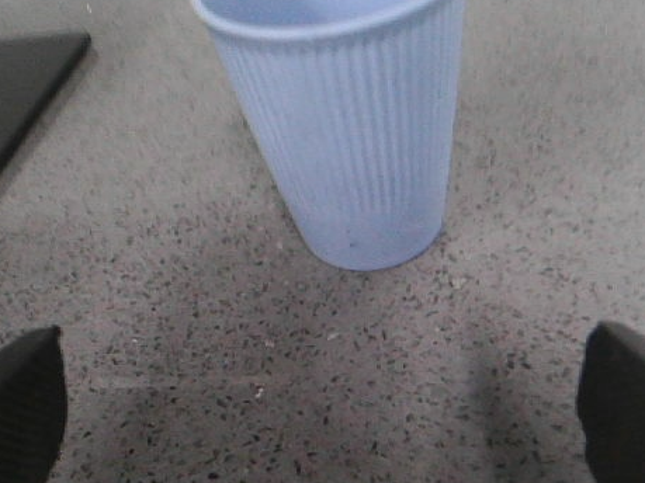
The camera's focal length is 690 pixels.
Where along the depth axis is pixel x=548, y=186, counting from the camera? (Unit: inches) 10.6 inches.
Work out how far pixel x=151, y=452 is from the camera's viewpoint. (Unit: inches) 8.6 inches.
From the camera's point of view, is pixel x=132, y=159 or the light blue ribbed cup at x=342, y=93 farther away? Pixel x=132, y=159.
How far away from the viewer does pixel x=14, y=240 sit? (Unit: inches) 11.9 inches.
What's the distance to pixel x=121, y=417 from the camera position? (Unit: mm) 230 millimetres.
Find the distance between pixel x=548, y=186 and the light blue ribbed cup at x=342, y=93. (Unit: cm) 12.1 centimetres.
